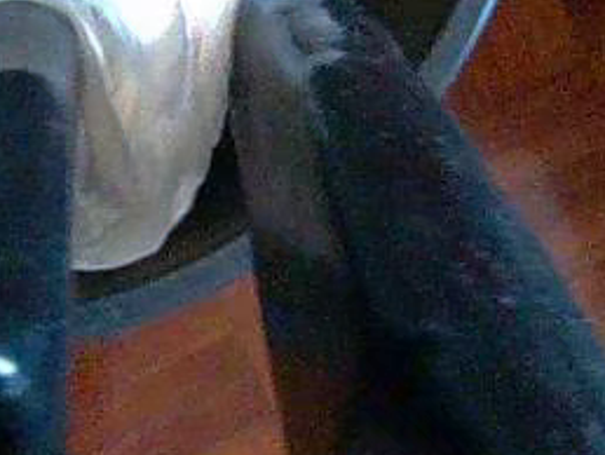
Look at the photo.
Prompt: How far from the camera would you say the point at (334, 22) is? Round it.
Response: 9 centimetres.

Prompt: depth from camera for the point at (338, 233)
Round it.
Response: 6 centimetres.

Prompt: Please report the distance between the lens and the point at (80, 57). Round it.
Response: 9 centimetres.

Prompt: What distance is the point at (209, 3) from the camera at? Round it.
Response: 9 centimetres.

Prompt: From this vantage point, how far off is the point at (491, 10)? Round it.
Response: 23 centimetres.

